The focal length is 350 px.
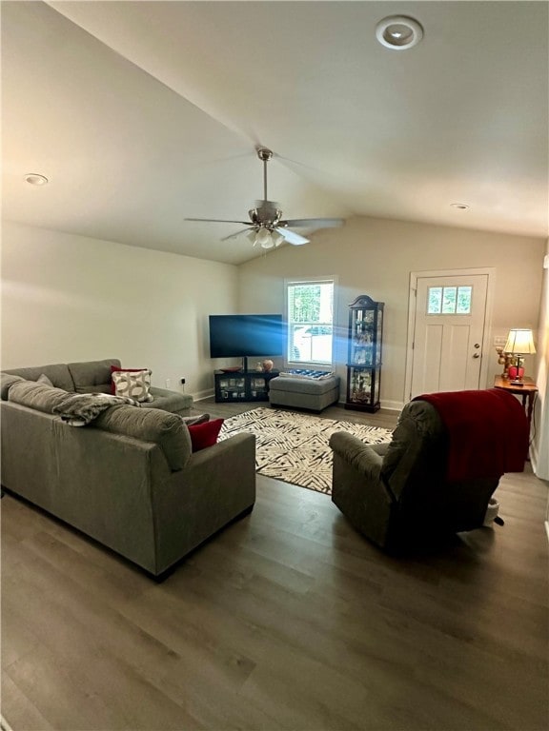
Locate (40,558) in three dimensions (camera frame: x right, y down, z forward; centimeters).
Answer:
(-143, 118, 215)

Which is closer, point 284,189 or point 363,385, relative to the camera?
point 284,189

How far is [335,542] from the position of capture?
2307 millimetres

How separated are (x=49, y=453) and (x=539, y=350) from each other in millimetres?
4962

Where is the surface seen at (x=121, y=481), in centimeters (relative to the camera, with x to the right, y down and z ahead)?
(-85, 64, 195)

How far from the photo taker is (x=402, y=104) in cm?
174

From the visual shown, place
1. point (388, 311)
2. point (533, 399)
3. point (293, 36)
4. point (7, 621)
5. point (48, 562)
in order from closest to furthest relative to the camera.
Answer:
point (293, 36)
point (7, 621)
point (48, 562)
point (533, 399)
point (388, 311)

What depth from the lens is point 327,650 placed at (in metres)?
1.57

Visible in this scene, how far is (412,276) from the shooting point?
5023 millimetres

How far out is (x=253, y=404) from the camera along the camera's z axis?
5.77 m

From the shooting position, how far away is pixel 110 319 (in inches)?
183

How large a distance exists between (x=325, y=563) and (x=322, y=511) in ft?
1.88

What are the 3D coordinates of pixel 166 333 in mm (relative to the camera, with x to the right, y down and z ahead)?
(-1686, -498, 5477)

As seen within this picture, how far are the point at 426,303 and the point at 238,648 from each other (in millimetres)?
4632

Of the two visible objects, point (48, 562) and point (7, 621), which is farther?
point (48, 562)

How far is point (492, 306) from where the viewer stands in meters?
4.50

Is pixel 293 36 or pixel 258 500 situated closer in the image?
pixel 293 36

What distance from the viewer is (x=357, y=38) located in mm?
1354

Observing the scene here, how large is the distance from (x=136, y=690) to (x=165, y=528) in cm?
66

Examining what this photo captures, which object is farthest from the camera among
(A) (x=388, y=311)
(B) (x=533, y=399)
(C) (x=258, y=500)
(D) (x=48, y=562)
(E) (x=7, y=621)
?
(A) (x=388, y=311)

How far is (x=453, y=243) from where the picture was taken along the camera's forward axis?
4.69 m

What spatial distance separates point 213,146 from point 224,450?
2552 mm

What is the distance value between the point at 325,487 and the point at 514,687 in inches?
66.9
